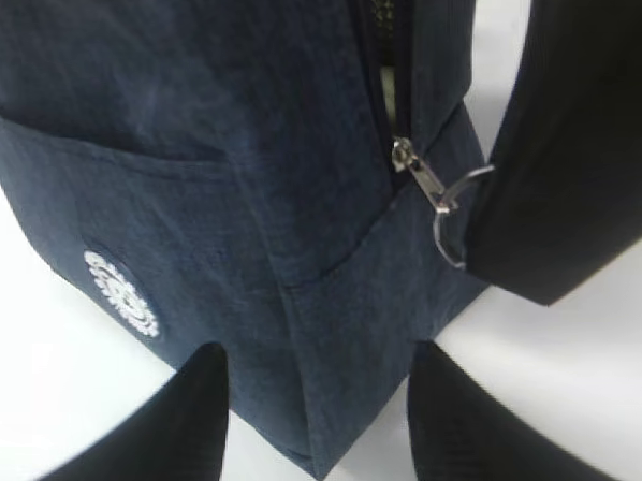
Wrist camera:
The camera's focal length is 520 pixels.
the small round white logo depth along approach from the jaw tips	0.08 m.
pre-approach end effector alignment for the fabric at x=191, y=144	Left: 0.03 m, up: 0.05 m.
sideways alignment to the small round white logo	Left: 0.07 m.
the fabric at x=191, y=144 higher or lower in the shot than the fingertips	Higher.
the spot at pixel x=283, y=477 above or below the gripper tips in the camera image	Below.
